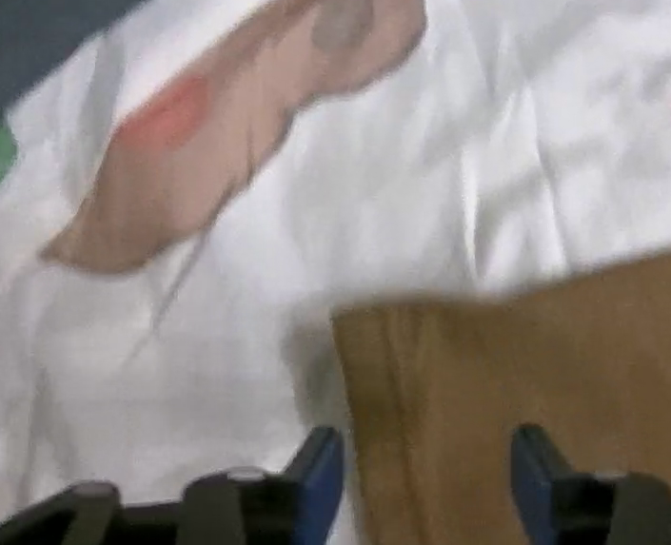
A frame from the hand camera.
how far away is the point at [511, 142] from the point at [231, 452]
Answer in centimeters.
About 13.5 centimetres apart.
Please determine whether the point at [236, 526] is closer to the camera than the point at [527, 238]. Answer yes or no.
yes
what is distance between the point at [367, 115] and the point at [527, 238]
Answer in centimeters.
Straight line: 6.9 centimetres.
